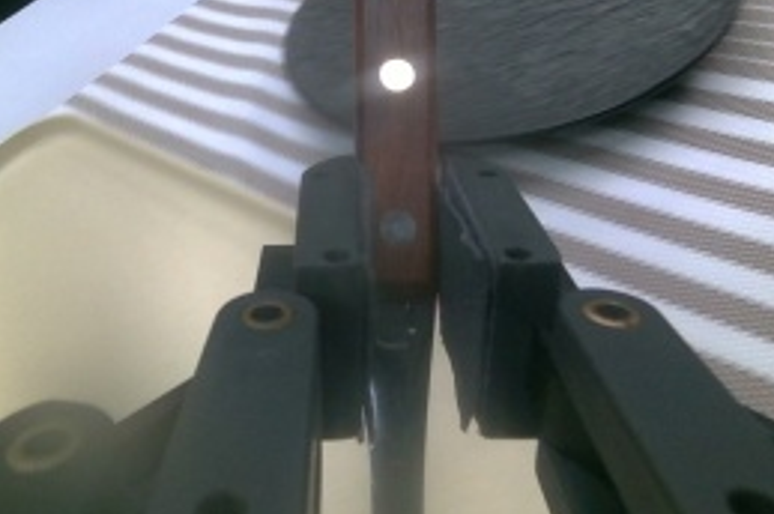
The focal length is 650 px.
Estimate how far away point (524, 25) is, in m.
0.308
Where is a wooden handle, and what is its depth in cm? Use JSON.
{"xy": [407, 1], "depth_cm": 9.5}
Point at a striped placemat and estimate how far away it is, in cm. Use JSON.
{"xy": [760, 204], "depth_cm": 21.0}
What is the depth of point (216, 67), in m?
0.379
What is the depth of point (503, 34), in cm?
30.7
